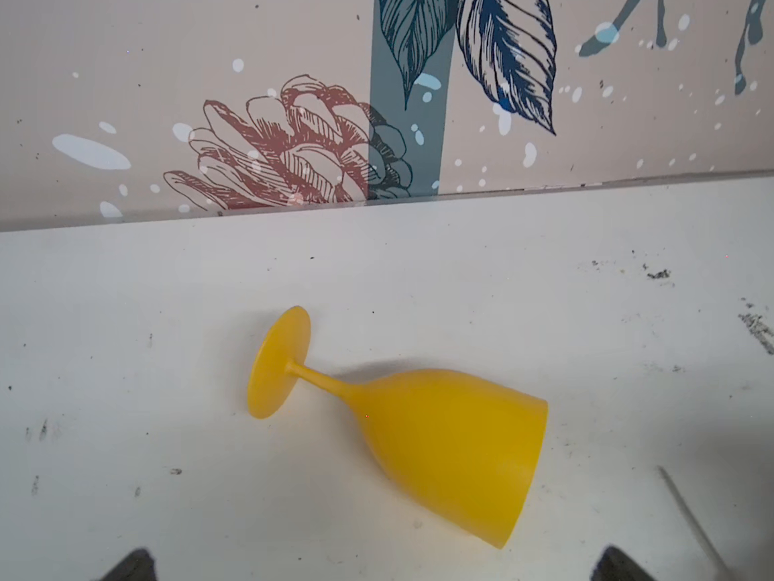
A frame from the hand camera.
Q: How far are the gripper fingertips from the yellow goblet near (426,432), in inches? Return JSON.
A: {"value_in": 6.1}
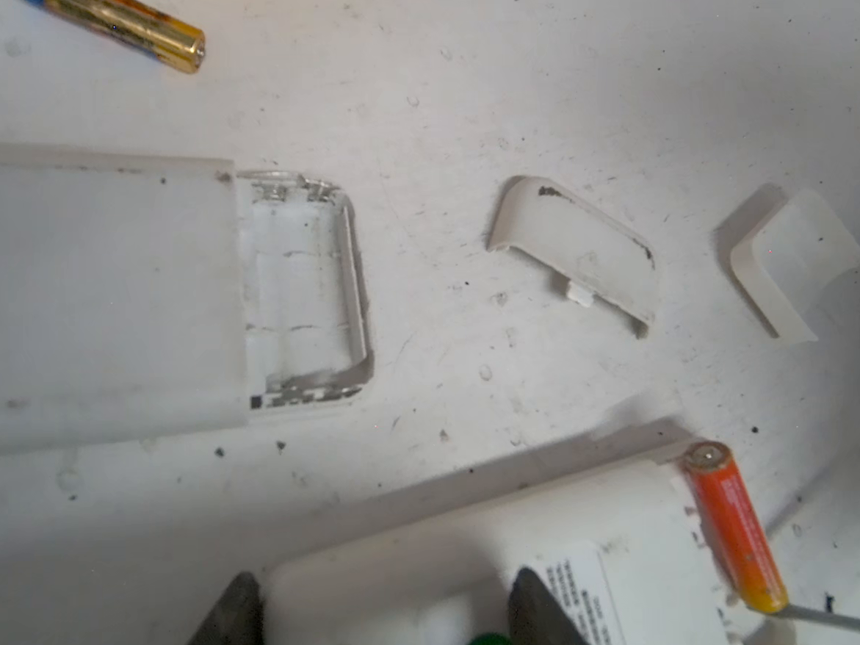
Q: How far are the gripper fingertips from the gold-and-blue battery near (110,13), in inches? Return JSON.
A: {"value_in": 5.3}
